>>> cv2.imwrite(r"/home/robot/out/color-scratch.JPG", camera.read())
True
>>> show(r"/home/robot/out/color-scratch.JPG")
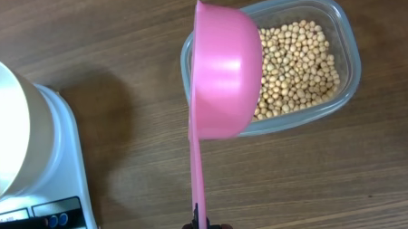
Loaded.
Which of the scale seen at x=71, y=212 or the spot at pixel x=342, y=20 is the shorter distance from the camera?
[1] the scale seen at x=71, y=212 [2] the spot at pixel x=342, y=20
2
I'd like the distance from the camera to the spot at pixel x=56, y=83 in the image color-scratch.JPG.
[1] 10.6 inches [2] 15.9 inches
2
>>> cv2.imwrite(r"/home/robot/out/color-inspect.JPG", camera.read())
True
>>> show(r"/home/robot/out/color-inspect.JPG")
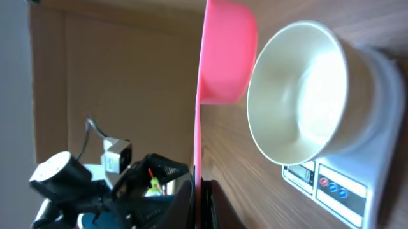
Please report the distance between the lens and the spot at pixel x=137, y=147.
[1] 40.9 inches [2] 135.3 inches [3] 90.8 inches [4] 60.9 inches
1
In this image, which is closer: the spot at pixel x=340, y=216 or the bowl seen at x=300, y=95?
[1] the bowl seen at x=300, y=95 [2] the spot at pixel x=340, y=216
2
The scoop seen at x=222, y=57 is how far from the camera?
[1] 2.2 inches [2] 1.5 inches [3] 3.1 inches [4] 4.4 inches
4
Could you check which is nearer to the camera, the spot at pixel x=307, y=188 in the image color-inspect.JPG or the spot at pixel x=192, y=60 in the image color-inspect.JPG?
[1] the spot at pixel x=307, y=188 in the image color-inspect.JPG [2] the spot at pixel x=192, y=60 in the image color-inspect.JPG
1
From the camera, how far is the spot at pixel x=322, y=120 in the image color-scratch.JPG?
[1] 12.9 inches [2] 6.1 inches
1
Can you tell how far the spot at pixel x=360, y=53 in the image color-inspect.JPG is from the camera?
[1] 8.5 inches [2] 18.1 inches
1
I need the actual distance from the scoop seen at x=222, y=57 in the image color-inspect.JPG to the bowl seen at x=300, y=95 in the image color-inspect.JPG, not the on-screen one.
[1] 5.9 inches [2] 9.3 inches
2
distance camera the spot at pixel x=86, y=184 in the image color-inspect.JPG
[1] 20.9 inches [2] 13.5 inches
2
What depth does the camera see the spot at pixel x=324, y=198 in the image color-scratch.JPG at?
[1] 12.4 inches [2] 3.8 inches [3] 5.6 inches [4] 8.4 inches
1
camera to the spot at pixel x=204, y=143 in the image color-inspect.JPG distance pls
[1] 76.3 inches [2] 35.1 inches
2
